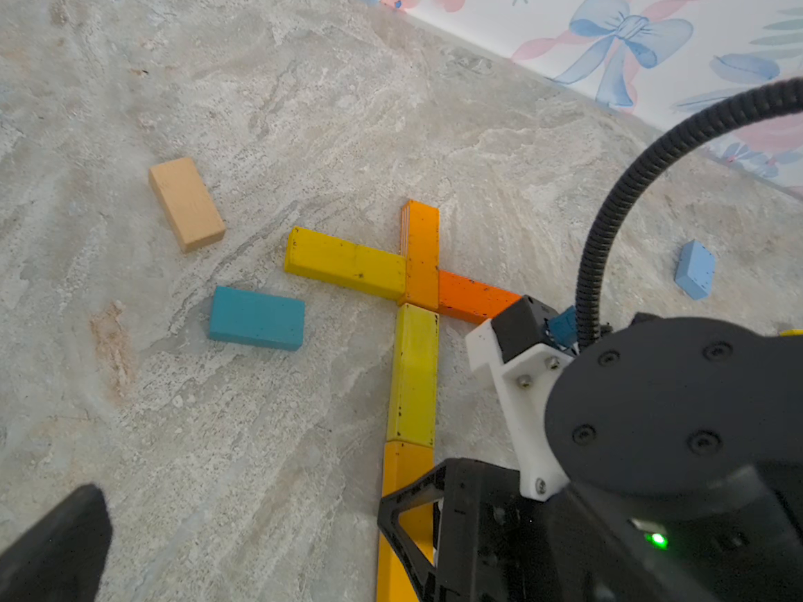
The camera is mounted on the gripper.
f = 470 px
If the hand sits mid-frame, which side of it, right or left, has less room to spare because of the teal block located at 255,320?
left

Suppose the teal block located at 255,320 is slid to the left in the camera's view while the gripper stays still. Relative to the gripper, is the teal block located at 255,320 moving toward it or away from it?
away from it

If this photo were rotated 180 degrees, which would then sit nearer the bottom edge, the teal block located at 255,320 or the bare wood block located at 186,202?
the bare wood block

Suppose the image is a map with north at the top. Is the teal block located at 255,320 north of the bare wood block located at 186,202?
no

